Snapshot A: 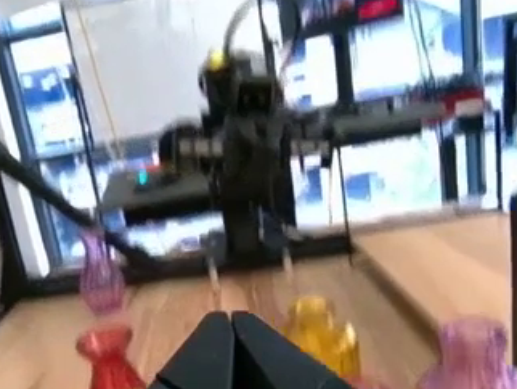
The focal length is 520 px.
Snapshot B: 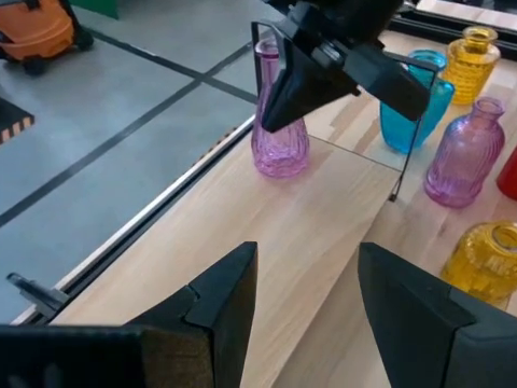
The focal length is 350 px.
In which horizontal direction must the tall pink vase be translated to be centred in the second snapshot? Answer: Left
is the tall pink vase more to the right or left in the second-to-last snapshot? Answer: Left
